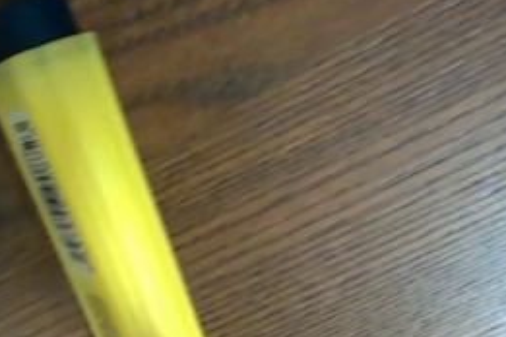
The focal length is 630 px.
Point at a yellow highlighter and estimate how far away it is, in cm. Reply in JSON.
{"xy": [47, 78], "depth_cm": 9.6}
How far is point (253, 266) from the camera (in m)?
0.128
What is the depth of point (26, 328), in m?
0.132
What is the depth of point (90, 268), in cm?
10.8
